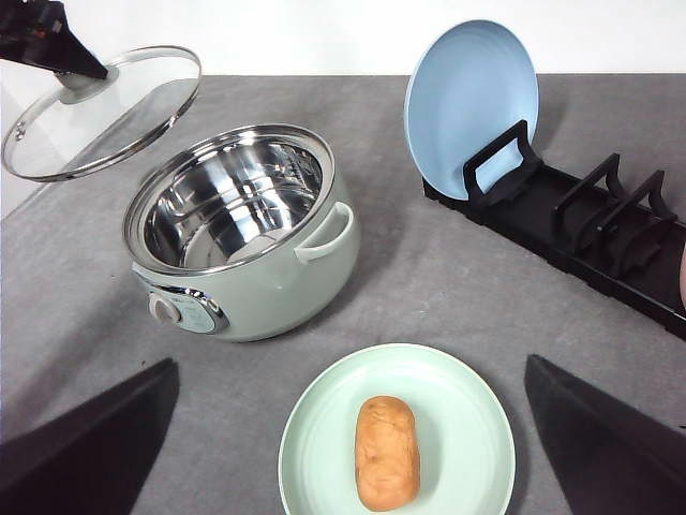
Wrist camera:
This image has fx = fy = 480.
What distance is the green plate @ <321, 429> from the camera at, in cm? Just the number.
45.4
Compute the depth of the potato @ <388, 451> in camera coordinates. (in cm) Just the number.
38.3
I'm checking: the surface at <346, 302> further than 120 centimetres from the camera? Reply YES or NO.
NO
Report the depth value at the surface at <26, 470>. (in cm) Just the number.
6.9
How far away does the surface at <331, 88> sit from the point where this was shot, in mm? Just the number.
905
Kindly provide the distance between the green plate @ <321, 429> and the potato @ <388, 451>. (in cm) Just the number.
9.2
